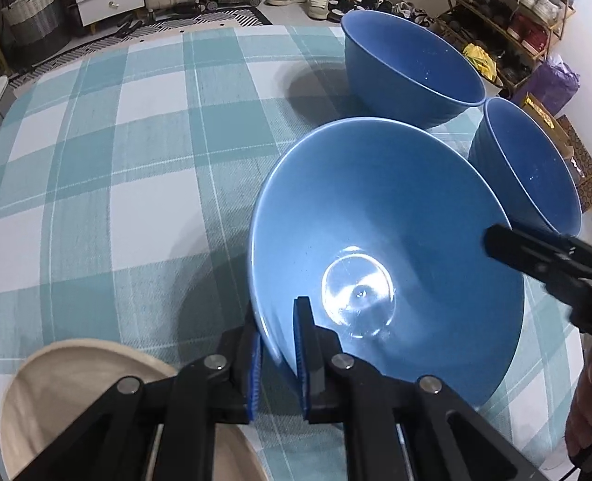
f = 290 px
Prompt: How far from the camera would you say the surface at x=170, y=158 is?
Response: 223mm

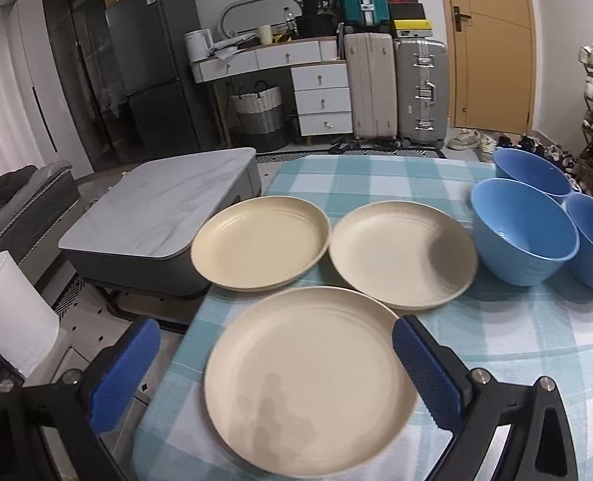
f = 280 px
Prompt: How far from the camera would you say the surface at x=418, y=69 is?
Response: 1338mm

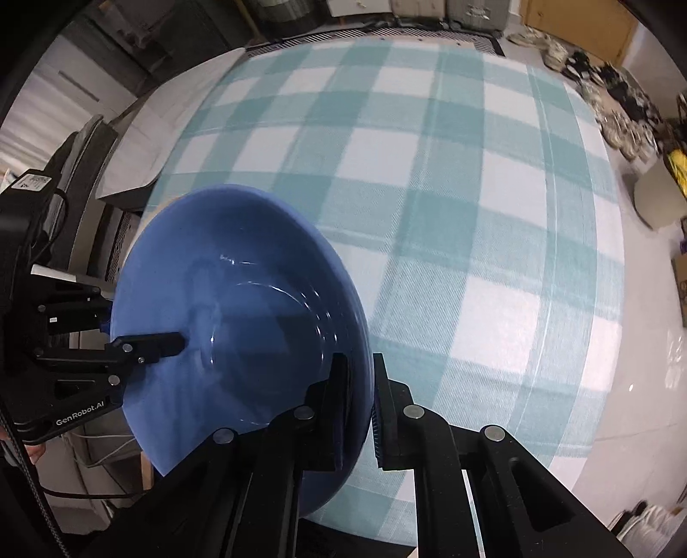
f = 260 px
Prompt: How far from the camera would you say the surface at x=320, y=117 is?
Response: 279mm

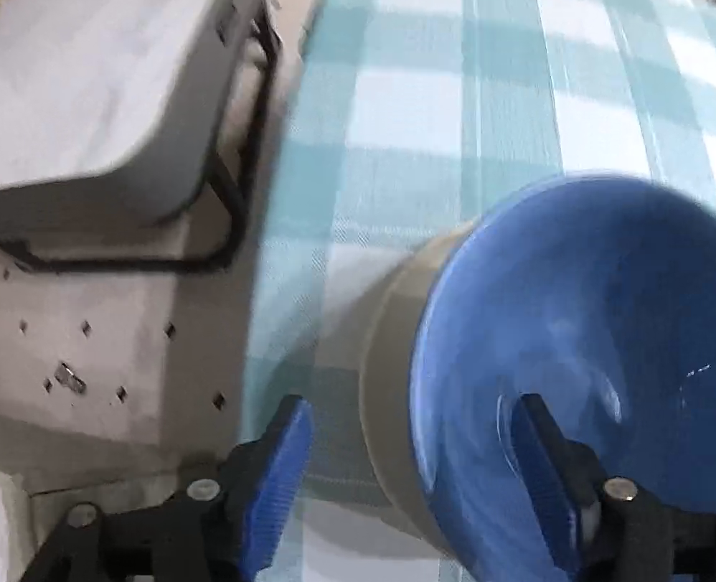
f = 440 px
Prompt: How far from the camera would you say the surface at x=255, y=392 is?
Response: 241mm

